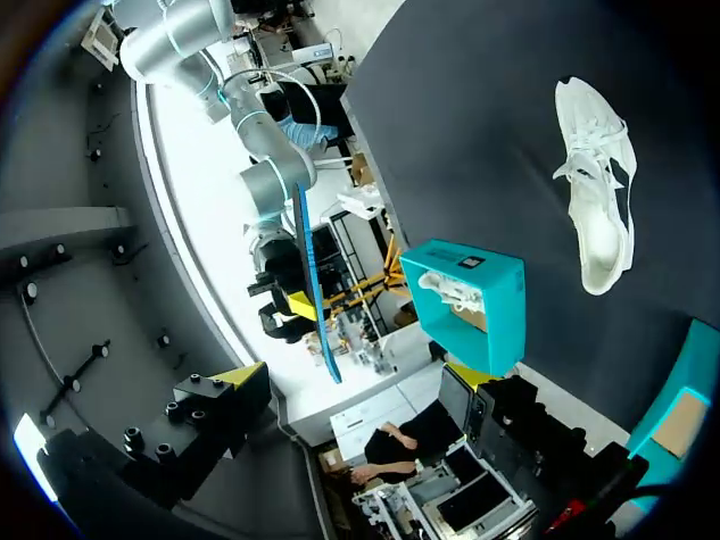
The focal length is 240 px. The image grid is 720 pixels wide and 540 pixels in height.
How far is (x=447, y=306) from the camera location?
842mm

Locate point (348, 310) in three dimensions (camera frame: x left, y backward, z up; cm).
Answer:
(14.5, -304.4, -52.3)

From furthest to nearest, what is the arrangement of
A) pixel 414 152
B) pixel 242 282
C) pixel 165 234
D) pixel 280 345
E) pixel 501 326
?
1. pixel 280 345
2. pixel 242 282
3. pixel 165 234
4. pixel 414 152
5. pixel 501 326

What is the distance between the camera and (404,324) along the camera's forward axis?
347.4cm

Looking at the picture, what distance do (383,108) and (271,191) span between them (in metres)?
0.480

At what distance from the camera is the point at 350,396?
10.173 ft

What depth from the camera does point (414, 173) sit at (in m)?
0.683

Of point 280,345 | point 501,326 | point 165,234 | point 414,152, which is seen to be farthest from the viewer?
point 280,345

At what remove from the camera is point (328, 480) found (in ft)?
8.017

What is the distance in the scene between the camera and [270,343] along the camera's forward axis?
3284 mm

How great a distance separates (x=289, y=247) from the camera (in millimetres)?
369

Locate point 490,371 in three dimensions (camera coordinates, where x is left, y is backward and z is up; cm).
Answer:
(-31.7, -48.1, -24.2)

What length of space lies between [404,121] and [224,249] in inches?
115.25

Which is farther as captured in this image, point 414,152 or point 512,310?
point 414,152

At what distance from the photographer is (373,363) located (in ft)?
11.109

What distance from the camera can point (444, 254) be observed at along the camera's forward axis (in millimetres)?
623

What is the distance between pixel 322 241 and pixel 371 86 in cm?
225.8

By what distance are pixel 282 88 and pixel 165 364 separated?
3.132m

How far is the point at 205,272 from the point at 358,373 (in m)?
2.712

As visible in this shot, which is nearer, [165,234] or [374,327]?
[165,234]

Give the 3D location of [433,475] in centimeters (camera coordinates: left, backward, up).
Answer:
(-97.6, -214.1, -264.7)

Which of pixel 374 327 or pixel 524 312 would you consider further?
pixel 374 327

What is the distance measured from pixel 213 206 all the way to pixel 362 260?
2.180 m
